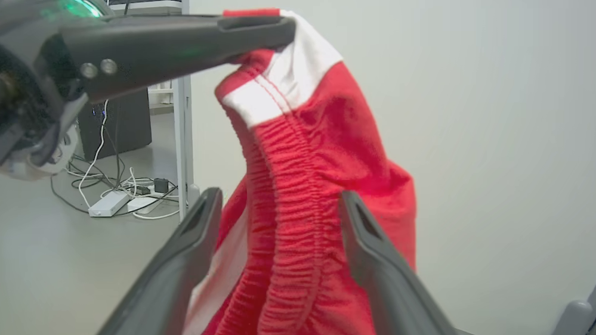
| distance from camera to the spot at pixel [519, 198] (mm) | 542 |
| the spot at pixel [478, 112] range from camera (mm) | 537 |
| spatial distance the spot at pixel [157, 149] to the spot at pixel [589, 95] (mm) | 2019 |
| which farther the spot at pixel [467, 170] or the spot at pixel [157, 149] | spot at pixel [157, 149] |
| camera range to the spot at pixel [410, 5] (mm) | 538 |
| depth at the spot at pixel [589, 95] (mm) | 467 |
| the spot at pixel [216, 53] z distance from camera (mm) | 95 |
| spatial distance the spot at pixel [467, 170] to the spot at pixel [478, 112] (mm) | 107 |
